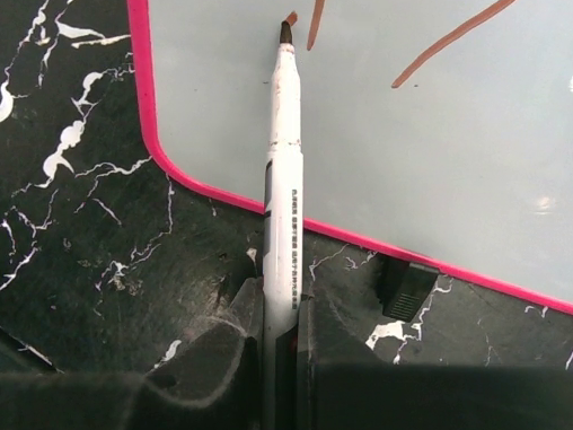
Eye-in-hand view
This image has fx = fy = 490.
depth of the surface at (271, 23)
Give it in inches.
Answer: 5
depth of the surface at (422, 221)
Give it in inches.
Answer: 7
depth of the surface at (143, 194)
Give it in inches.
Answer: 9
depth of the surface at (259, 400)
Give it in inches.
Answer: 3
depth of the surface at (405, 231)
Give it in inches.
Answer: 7
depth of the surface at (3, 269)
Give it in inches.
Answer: 9
